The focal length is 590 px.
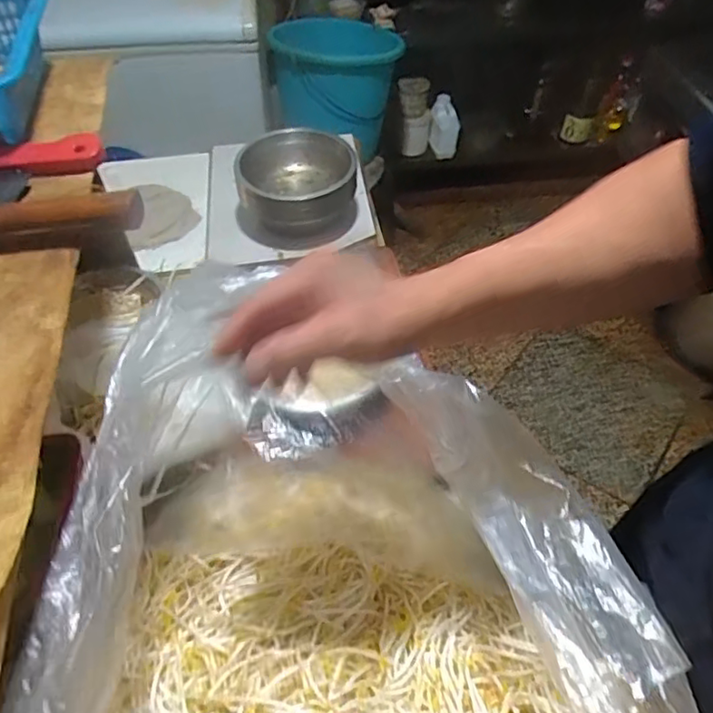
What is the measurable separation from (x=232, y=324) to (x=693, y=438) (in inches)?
60.75

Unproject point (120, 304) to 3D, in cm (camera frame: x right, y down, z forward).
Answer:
(-34.2, -7.5, 85.5)

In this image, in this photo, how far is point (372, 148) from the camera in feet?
5.82

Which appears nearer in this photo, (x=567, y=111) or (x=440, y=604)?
(x=440, y=604)

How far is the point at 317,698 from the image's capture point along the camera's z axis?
0.45 meters

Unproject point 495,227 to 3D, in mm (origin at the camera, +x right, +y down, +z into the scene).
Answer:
(510, -473, 2167)

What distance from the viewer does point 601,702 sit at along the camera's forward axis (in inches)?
12.99

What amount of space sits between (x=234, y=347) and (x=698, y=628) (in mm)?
353

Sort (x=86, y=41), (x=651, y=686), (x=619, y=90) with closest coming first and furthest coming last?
(x=651, y=686), (x=86, y=41), (x=619, y=90)

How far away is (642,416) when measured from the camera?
1614 mm

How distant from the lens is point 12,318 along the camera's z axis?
0.41 m

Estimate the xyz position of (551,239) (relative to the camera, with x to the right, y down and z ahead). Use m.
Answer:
(0.138, -0.082, 0.418)

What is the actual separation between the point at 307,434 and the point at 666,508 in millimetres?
308

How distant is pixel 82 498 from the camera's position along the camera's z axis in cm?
38.7

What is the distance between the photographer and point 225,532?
0.56 metres

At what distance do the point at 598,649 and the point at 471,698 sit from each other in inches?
5.16

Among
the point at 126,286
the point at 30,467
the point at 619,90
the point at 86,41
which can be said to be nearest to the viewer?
the point at 30,467

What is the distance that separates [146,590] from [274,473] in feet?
0.51

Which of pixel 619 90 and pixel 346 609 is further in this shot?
pixel 619 90

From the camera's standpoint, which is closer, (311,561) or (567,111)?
(311,561)

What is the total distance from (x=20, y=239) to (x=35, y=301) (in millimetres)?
78

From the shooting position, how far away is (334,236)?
1.01 m

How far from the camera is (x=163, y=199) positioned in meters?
1.01
